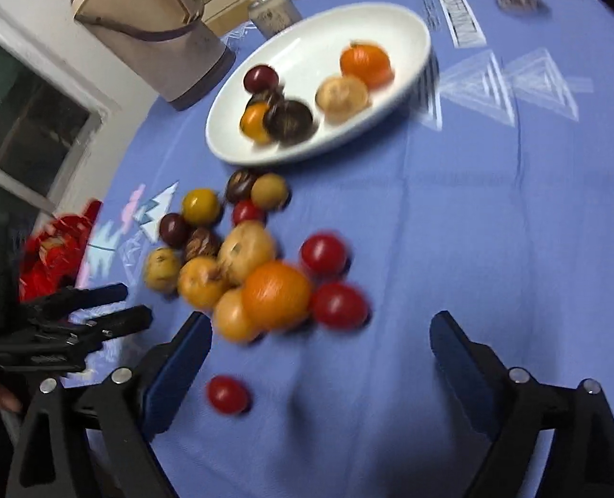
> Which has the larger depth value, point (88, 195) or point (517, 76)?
point (88, 195)
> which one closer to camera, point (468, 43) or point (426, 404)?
point (426, 404)
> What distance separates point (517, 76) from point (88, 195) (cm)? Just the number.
150.5
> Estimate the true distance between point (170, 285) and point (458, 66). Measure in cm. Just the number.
34.0
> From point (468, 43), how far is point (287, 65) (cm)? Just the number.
22.0
